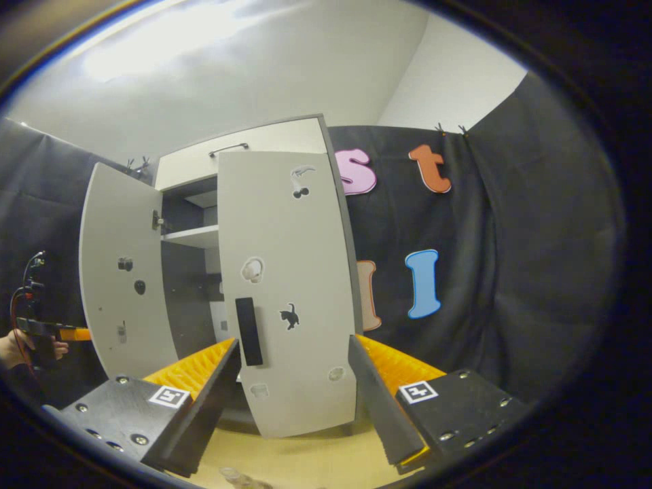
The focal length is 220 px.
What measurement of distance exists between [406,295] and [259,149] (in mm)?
780

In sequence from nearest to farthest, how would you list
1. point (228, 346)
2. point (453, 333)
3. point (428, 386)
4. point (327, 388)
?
point (428, 386) < point (228, 346) < point (327, 388) < point (453, 333)

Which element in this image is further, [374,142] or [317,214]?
[374,142]

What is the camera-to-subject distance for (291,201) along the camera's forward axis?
436 mm

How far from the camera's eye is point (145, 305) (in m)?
0.356

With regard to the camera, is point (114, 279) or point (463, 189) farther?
point (463, 189)

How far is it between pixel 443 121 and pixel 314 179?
1.478 meters

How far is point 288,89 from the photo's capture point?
5.856 ft

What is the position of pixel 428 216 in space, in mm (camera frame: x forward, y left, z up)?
(872, -451, 139)

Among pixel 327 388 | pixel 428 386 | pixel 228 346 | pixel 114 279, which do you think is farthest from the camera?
pixel 327 388

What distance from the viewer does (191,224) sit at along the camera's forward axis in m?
0.643

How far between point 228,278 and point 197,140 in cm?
49.5

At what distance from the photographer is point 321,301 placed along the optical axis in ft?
1.353

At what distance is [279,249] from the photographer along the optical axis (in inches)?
16.14

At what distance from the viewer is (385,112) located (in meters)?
2.344

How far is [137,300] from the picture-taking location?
33.4cm

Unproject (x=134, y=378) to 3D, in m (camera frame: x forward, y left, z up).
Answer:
(0.049, 0.083, -0.070)

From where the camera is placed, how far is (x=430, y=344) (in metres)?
0.779

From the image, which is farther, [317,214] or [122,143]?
[122,143]

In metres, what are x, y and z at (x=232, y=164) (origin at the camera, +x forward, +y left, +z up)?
(0.414, 0.197, 0.203)

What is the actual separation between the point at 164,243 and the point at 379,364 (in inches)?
24.23

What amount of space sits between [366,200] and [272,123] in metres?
0.506

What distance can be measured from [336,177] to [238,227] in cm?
25.4
